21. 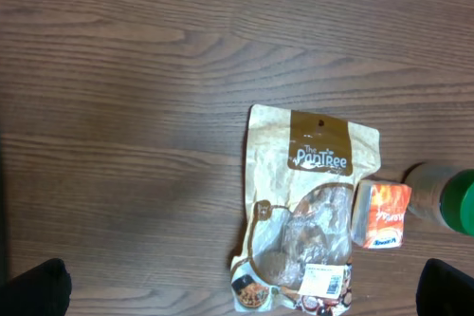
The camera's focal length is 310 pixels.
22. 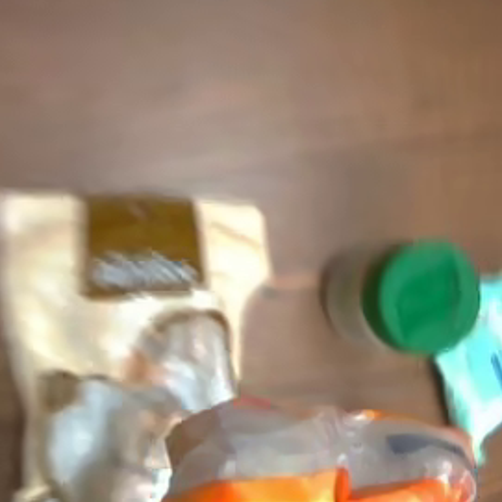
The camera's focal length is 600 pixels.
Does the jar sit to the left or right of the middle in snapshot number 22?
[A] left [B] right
[B] right
